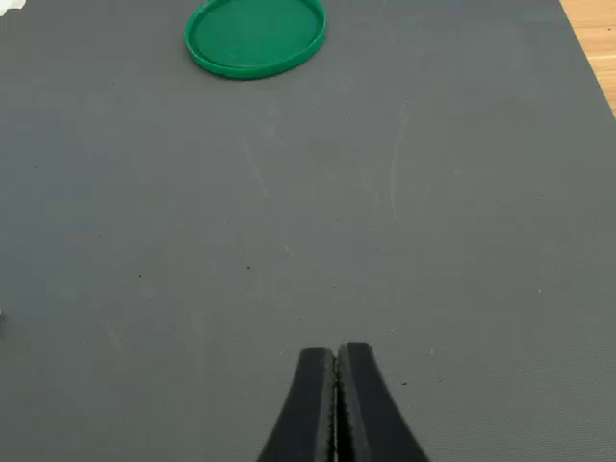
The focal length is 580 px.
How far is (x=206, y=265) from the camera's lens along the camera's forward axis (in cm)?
27.1

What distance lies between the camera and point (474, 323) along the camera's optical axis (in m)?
0.240

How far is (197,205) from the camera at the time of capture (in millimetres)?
294

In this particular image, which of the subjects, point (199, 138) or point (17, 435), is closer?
point (17, 435)

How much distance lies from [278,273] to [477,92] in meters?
0.155

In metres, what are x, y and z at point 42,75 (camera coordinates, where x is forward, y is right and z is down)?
(0.372, -0.167, -0.098)

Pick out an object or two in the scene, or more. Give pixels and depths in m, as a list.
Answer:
- green lid (256, 38): 0.373 m

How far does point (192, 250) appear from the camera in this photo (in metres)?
0.277

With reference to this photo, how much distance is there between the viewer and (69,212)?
299 mm

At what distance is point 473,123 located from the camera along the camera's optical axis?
1.017 ft

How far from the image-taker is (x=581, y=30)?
1.151 ft

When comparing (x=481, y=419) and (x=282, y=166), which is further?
(x=282, y=166)

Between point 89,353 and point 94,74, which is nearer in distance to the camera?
point 89,353

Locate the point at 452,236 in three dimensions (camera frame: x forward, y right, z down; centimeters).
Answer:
(26.8, 6.6, 0.3)

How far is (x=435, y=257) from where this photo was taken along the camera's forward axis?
0.262 meters

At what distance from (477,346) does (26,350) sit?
7.44 inches

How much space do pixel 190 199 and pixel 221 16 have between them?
6.21 inches

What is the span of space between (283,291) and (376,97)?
0.134 metres
